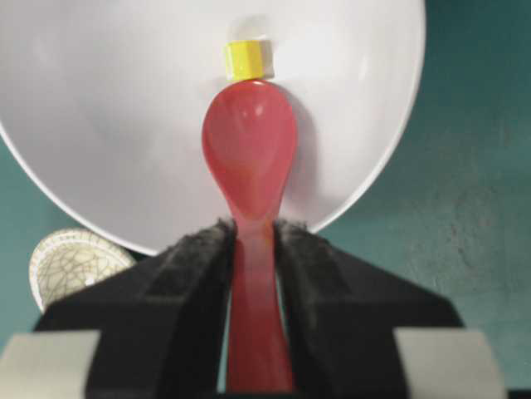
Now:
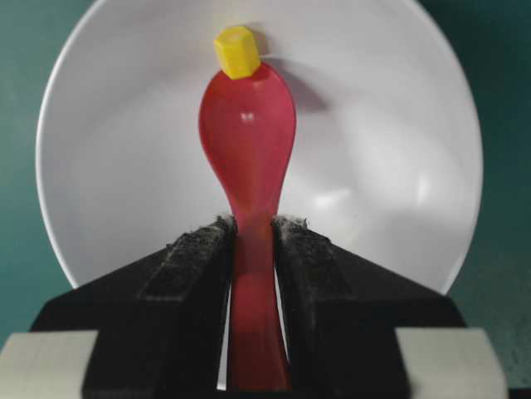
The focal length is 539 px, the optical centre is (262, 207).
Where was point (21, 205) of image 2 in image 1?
out of view
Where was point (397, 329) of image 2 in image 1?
on the gripper
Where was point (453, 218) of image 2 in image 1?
[401, 58]
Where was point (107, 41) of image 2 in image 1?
out of view
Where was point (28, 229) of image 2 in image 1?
out of view
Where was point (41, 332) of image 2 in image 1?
on the gripper
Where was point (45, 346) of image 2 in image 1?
on the gripper
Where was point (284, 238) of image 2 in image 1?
on the gripper
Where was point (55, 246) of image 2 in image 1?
out of view
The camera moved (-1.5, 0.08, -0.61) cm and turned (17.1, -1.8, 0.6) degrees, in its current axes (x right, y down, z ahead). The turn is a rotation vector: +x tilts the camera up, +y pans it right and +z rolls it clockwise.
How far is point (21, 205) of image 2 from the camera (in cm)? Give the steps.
In image 1: out of view, so can't triangulate
Depth ≈ 26.3 cm
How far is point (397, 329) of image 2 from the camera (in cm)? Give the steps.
In image 1: it moves with the camera, so can't triangulate
Depth ≈ 7.7 cm
